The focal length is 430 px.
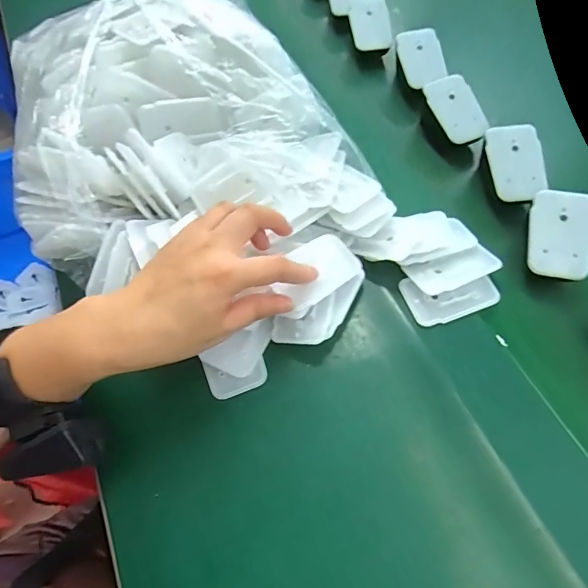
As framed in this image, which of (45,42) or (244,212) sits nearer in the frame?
(244,212)

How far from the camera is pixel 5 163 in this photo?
60.2cm

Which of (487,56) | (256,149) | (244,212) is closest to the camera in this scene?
(244,212)

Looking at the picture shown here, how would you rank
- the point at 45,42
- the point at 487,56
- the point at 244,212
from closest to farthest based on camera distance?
the point at 244,212 < the point at 45,42 < the point at 487,56

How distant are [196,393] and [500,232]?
0.283 metres

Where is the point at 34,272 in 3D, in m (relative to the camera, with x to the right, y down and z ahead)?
(-0.402, -0.033, 0.662)

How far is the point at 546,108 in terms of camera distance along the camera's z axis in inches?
28.99

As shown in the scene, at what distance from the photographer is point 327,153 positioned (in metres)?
0.345

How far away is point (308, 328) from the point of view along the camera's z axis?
0.313 m

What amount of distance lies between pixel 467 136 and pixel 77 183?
33.7cm

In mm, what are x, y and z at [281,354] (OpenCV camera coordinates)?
(-9, 45, 314)

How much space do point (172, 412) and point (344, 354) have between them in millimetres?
130

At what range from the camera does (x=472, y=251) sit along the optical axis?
332 mm

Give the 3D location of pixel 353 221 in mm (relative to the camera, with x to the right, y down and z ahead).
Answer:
(46, -57, 335)

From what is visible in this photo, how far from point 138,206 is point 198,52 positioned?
0.133 metres

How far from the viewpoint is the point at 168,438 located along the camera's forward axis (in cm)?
29.7

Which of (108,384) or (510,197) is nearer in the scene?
(108,384)

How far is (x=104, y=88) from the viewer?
0.332m

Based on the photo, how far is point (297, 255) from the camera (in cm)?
32.7

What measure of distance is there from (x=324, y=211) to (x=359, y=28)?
25.4cm

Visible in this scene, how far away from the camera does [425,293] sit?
1.076 ft

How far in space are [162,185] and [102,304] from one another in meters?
0.126

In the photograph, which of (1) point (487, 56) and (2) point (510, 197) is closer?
(2) point (510, 197)
